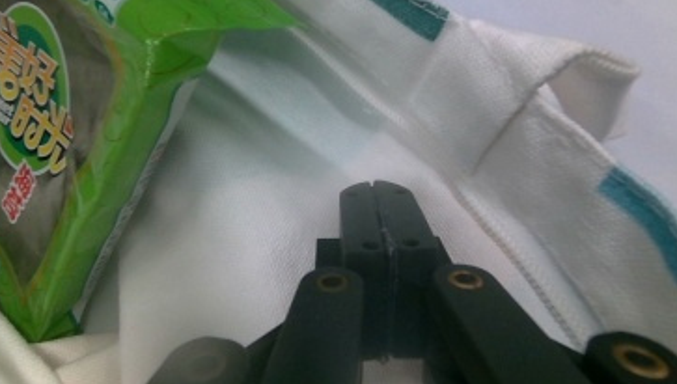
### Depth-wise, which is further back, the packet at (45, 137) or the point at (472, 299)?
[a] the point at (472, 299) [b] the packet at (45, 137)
b

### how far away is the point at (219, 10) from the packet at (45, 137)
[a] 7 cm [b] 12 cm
a

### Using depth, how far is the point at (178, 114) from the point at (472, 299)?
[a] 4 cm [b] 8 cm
b

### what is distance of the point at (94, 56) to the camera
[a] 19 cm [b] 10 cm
b

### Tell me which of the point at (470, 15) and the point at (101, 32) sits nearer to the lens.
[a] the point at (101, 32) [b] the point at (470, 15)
a

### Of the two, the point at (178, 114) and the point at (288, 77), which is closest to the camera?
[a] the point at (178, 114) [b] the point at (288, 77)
a

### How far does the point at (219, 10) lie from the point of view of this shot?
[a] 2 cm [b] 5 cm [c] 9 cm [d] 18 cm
c

